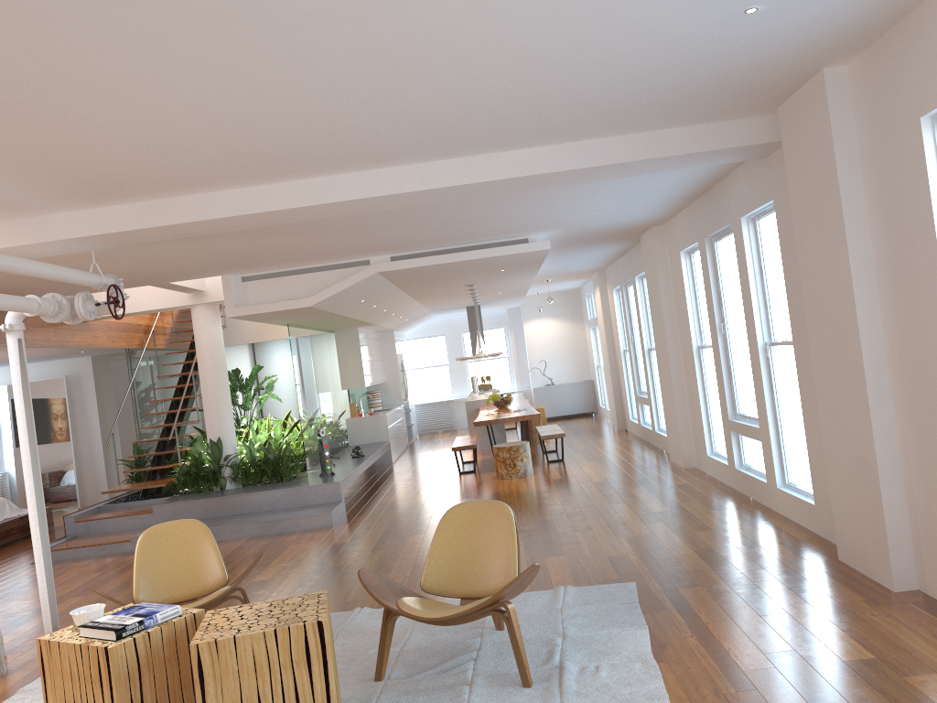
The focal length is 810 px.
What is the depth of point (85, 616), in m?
3.700
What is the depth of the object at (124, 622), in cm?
365.0
